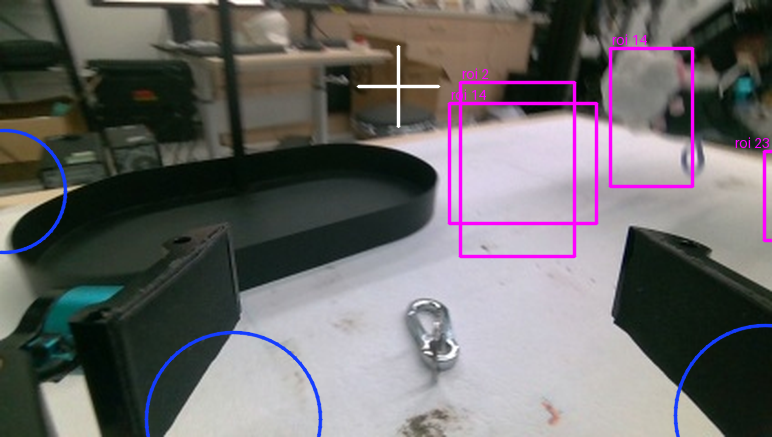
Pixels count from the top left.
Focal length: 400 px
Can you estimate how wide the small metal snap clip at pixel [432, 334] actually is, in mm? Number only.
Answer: 21
